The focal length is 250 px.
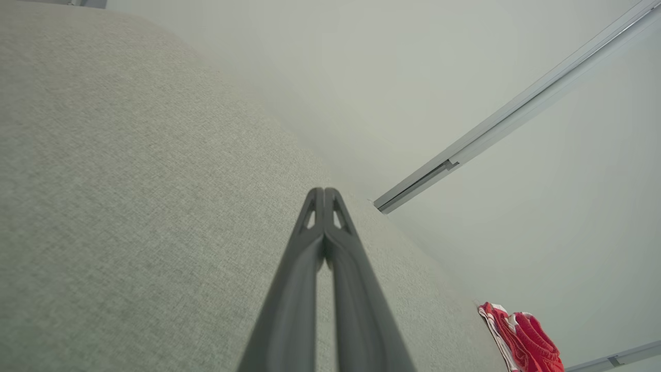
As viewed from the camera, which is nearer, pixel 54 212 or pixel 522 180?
pixel 54 212

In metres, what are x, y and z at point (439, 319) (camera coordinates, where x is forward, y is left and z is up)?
(0.357, -0.156, -0.199)

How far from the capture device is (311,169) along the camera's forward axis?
38.7 centimetres

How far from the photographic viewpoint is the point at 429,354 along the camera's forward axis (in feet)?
0.95

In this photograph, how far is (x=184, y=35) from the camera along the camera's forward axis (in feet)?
2.17

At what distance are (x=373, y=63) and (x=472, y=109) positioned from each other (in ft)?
0.89

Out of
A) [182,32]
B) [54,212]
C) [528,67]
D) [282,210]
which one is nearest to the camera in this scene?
[54,212]

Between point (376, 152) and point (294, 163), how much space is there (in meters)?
0.41

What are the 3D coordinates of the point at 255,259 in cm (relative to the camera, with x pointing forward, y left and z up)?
(21.4, 6.2, -6.7)

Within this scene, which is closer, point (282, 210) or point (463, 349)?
point (282, 210)

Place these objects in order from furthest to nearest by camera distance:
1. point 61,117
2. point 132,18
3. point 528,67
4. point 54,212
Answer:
point 528,67 → point 132,18 → point 61,117 → point 54,212

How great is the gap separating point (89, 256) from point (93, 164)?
0.227 feet

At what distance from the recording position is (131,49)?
0.28m

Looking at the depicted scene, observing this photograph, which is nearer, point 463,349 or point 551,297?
point 463,349

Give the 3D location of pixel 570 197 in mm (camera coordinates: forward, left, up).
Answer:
(684, -672, -47)

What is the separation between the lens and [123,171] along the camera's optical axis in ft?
0.60

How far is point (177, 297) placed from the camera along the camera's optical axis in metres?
0.16

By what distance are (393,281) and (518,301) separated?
0.87 metres

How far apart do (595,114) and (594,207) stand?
27.8 centimetres

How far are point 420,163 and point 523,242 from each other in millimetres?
428

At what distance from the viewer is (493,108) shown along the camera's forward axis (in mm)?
617

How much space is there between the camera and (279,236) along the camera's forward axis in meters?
0.25

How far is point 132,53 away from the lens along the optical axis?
0.28 meters
